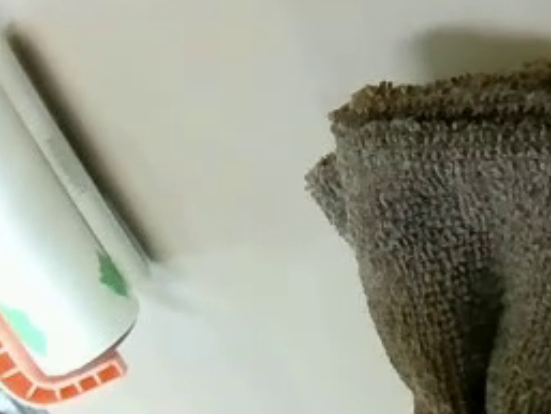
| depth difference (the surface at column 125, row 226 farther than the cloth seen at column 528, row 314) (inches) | 7.3 |
